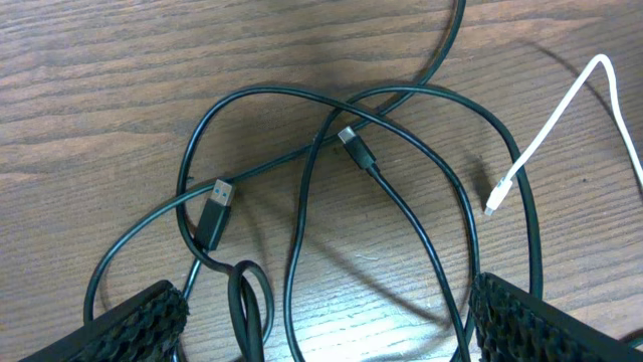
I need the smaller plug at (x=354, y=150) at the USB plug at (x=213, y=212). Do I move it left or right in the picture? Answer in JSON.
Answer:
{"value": "left"}
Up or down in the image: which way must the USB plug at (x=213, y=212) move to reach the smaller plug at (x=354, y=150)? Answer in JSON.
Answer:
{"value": "up"}
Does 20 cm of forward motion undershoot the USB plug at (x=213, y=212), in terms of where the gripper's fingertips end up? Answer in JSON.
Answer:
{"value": false}
